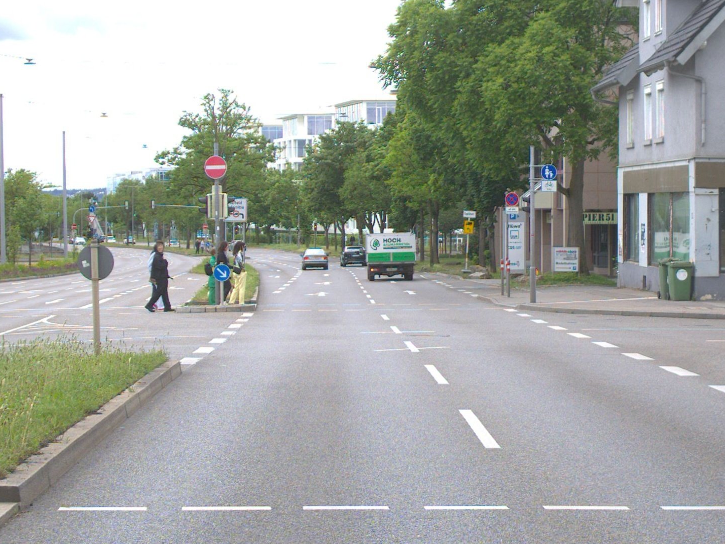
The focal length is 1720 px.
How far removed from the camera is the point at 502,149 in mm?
61091

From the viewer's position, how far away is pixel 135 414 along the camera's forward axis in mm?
14523

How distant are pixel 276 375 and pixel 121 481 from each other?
8.88 m

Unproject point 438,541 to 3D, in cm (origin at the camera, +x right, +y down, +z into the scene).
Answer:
(40, 141, 908)

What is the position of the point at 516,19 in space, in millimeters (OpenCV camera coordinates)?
(5468, -8881, 60977)

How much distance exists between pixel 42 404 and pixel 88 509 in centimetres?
377

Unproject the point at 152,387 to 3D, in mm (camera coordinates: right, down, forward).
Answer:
(-2039, 1115, 16719)

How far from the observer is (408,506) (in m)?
10.3

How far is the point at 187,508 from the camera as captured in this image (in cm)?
1003

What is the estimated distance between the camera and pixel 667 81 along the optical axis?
49.3 metres

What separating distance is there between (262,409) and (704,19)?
33.6 metres

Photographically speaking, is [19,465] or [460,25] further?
[460,25]

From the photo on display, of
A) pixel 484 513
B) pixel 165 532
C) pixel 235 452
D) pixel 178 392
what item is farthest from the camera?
pixel 178 392

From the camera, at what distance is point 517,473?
11.8 meters

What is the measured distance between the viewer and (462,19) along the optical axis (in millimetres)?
60443

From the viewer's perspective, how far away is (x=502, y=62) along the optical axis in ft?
196

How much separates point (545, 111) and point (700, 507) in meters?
48.8

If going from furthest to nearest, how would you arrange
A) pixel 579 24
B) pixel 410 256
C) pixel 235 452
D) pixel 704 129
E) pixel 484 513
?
pixel 410 256 > pixel 579 24 > pixel 704 129 > pixel 235 452 > pixel 484 513

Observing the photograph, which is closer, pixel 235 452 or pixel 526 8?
pixel 235 452

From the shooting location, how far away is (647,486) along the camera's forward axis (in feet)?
37.1

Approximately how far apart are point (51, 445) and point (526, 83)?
48.4m

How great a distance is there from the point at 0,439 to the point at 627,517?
3.89m

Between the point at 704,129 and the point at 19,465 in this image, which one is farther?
the point at 704,129
